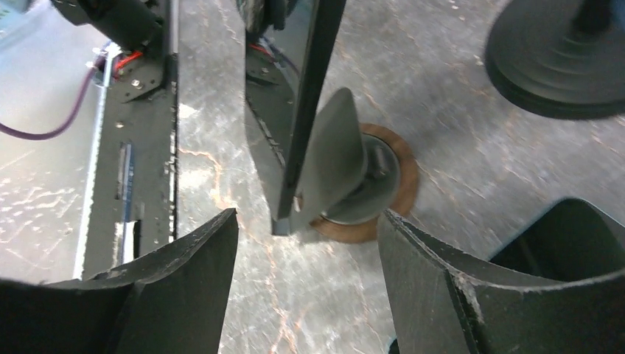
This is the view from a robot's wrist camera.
lateral gap to the grey cradle near (x=335, y=162) - 16mm right.
the grey cradle near (x=335, y=162) camera distance - 189mm.
